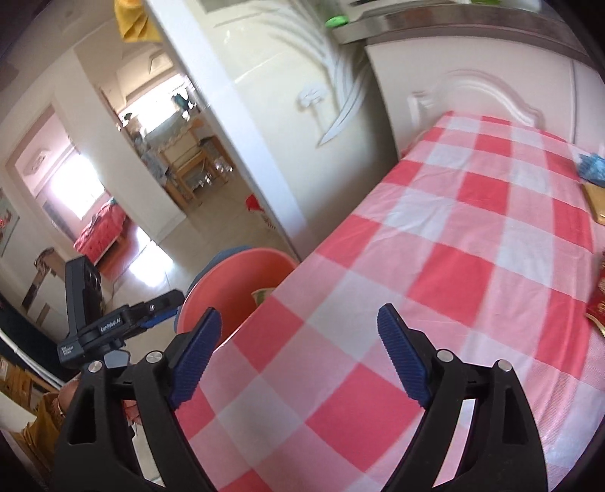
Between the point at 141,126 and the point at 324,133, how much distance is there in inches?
179.05

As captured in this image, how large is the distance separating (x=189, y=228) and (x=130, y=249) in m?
1.336

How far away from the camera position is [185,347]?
3.09 inches

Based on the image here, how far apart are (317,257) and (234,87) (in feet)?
0.929

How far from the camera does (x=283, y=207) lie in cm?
42.5

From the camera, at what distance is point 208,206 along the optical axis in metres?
2.031

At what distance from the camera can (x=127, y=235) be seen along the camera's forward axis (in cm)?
296.4

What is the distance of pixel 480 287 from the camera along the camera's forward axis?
12.6 cm

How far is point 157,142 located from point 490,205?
2203 millimetres

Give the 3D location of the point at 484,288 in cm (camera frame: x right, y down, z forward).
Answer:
(13.2, 3.0, 12.3)

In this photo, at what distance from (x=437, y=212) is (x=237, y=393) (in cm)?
23.5

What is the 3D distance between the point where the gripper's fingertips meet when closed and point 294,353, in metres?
0.055

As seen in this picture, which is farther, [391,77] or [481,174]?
[391,77]

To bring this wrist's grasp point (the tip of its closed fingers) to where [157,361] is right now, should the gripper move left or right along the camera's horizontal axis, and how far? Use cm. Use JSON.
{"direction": "left", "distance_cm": 5.3}

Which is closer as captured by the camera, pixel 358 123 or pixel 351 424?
pixel 351 424

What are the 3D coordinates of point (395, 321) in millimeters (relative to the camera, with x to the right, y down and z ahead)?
(43, 33, 94)

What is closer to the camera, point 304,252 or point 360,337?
point 360,337

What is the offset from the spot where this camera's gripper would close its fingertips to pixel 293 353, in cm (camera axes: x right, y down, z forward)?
(-0.5, 4.4, 3.2)

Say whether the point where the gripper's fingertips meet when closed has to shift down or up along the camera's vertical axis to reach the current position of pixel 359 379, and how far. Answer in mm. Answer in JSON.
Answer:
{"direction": "down", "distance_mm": 49}

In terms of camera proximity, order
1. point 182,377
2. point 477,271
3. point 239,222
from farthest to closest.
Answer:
1. point 239,222
2. point 477,271
3. point 182,377

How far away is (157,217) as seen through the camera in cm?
197.2

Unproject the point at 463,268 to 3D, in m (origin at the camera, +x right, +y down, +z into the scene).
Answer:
(0.123, 0.017, 0.142)

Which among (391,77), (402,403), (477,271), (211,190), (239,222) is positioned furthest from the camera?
(211,190)

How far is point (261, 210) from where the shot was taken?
1.180m

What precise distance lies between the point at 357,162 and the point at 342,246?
0.416 meters

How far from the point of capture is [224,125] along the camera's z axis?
300 mm

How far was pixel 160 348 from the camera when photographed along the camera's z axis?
1073 mm
